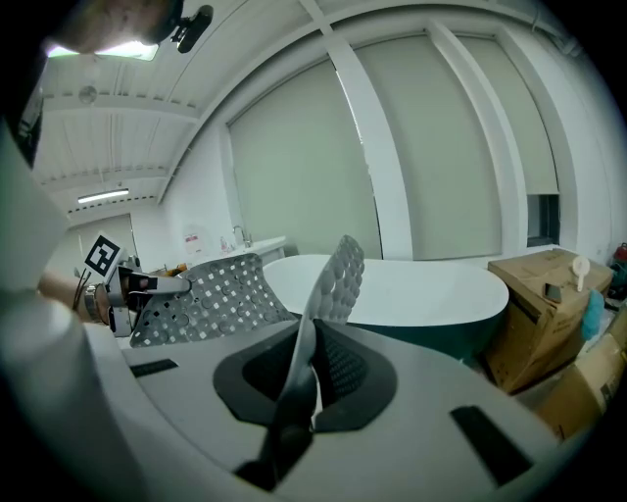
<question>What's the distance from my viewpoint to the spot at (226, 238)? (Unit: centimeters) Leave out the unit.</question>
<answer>174.4</answer>
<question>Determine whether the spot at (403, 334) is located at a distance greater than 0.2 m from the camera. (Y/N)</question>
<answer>Y</answer>
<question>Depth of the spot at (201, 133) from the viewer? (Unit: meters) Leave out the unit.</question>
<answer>1.594</answer>
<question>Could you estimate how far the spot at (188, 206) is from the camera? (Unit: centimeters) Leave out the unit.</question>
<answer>214.3</answer>
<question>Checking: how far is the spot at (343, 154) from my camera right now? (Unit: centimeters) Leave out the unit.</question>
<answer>105.6</answer>
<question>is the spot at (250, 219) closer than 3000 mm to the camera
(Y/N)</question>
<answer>Y</answer>
